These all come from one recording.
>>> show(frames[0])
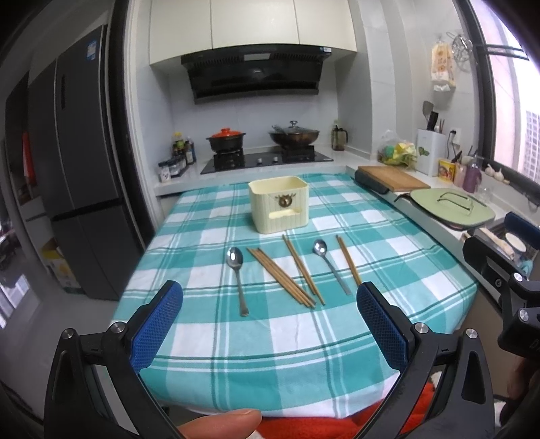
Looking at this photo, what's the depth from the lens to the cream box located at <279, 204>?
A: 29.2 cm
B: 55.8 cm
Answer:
B
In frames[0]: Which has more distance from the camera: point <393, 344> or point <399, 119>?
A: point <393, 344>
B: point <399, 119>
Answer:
B
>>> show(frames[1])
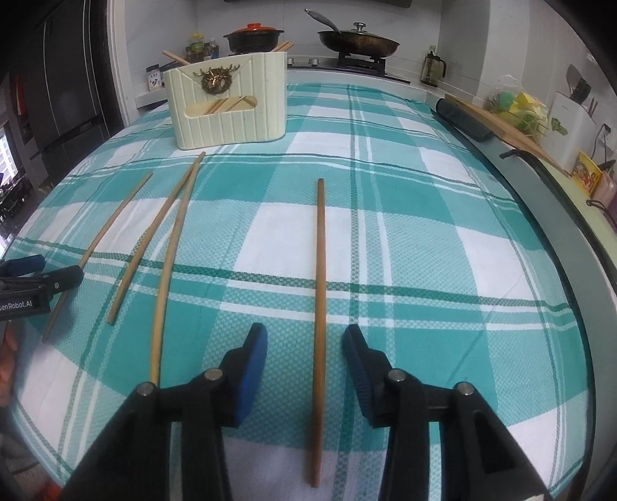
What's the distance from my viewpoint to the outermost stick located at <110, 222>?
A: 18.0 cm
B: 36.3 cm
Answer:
A
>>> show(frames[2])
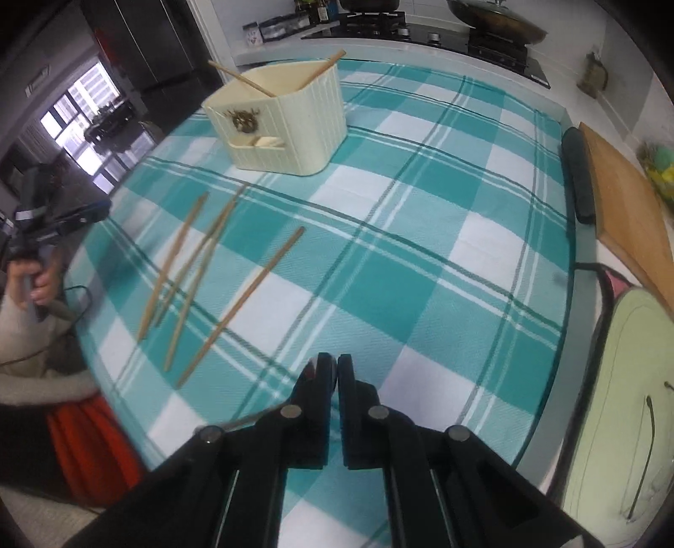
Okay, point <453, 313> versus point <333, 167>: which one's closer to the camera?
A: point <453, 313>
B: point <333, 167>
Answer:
A
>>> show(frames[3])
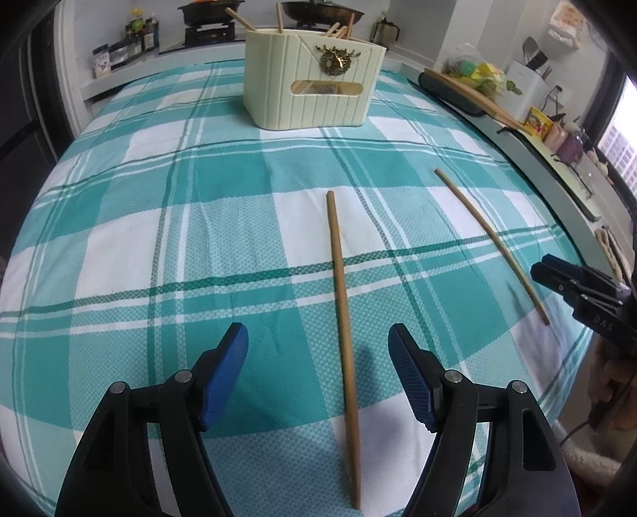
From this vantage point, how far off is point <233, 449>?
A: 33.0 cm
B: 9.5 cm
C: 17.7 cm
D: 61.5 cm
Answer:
B
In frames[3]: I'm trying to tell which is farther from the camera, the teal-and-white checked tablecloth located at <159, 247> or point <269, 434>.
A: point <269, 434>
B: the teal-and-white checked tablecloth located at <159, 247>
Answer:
B
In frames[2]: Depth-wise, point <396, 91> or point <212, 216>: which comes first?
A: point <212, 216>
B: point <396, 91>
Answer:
A
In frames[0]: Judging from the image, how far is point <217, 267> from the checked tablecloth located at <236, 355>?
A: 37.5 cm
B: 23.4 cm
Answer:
B
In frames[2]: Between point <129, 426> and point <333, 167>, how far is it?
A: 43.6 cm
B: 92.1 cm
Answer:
A
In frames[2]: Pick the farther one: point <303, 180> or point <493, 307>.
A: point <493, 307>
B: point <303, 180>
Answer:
B
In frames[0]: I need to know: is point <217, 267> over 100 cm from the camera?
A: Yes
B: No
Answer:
B
